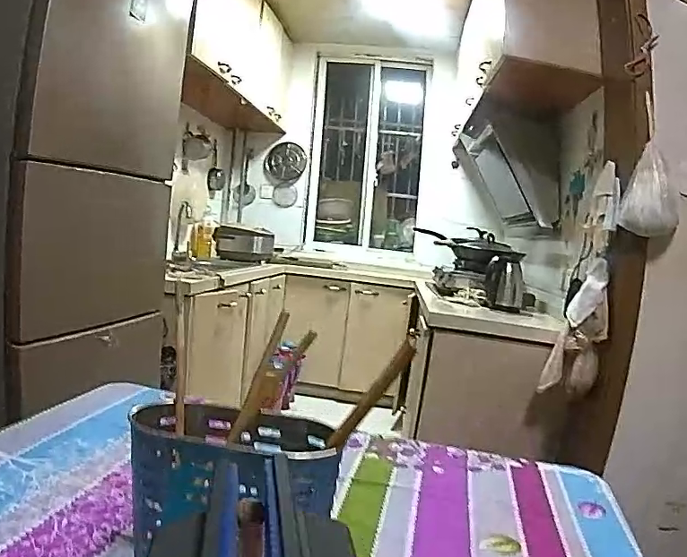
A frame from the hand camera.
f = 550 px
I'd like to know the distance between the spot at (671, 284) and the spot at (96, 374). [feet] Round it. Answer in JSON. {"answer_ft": 5}
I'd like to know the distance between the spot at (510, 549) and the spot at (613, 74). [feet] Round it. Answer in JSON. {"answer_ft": 5}
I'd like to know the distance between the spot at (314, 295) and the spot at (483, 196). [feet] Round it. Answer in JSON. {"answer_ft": 4}
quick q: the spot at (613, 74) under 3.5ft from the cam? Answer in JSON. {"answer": false}
